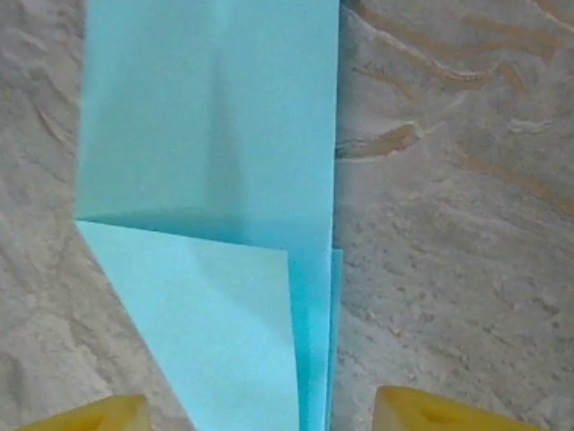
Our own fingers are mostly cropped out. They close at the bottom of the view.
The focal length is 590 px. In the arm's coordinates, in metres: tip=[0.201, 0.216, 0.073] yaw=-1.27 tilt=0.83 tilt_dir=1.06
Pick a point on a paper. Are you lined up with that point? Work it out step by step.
Paper: pixel (204, 180)
Going straight down, the gripper lands at: (408, 368)
Error right in the image ≈ -0.057 m
Error up in the image ≈ 0.050 m
Image right, in the arm's axes = (cos(yaw), sin(yaw)) = (cos(-1.27), sin(-1.27)) = (0.296, -0.955)
Image up, in the arm's axes = (-sin(yaw), cos(yaw)) = (0.955, 0.296)
Move = error right × image right + error up × image up = -0.057 × (0.296, -0.955) + 0.050 × (0.955, 0.296) = (0.031, 0.069) m
New position = tip + move = (0.201, 0.216) + (0.031, 0.069) = (0.232, 0.285) m
Distance to move = √(0.031² + 0.069²) = 0.076 m
Lined up (within 0.02 m)? 0.076 ≥ 0.02, so no
